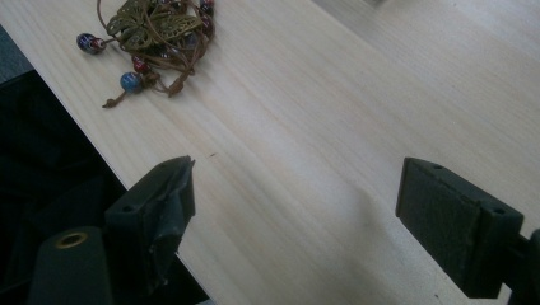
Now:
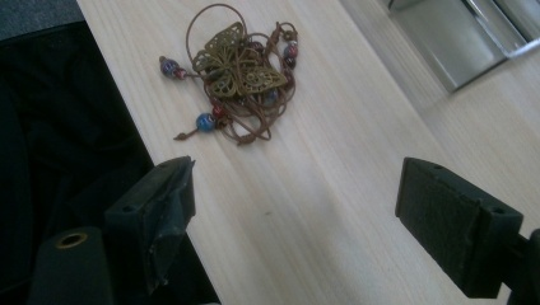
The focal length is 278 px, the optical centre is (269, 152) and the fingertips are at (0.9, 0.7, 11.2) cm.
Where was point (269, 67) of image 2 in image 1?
[184, 16]
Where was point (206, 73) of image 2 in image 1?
[121, 33]
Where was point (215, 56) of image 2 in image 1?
[128, 17]
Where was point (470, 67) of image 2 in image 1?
out of view
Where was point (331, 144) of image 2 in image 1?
[265, 74]
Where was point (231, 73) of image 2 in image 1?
[145, 28]
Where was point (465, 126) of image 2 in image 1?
[399, 28]
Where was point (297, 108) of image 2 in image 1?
[224, 51]
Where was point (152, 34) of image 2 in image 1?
[67, 20]
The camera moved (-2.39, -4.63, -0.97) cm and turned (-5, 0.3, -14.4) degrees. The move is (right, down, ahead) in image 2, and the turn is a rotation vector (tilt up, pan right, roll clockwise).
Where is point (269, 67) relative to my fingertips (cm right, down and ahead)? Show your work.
Same point in image 1: (184, 16)
Lens distortion: small
With the camera's turn undone = (184, 16) rotated by (5, -0.3, 14.4) degrees = (220, -34)
Shift in y = -34 - 67 = -101 px
Pixels from centre = -34 - 152 = -186 px
Depth = (focal length * move down - pixels from centre * move ahead) / shift = (278 * (-4.63) - (-186) * (-0.97)) / (-101) = (-1287.14 - 180.42) / (-101) = -1467.56 / (-101) = 14.5 cm
Right of the camera = (x - centre x) * depth / focal length = (269 - 269) * 14.5 / 278 = 0.0 cm
Down from the camera = (y - centre y) * depth / focal length = (67 - 152) * 14.5 / 278 = -4.4 cm
Offset = (right, down, depth) - fingertips = (0.0, -4.4, 14.5) - (0.9, 0.7, 11.2) = (-0.9, -5.1, 3.3) cm
Between the fingers? no
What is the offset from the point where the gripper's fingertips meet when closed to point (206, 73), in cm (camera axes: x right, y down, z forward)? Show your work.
Same point in image 1: (121, 33)
Lens distortion: small
With the camera's turn undone = (121, 33) rotated by (5, -0.3, 14.4) degrees = (151, -33)
Shift in y = -33 - 73 = -106 px
Pixels from centre = -33 - 152 = -185 px
Depth = (focal length * move down - pixels from centre * move ahead) / shift = (278 * (-4.63) - (-185) * (-0.97)) / (-106) = (-1287.14 - 179.45) / (-106) = -1466.59 / (-106) = 13.8 cm
Right of the camera = (x - centre x) * depth / focal length = (206 - 269) * 13.8 / 278 = -3.1 cm
Down from the camera = (y - centre y) * depth / focal length = (73 - 152) * 13.8 / 278 = -3.9 cm
Offset = (right, down, depth) - fingertips = (-3.1, -3.9, 13.8) - (0.9, 0.7, 11.2) = (-4.0, -4.6, 2.6) cm
Between the fingers? no
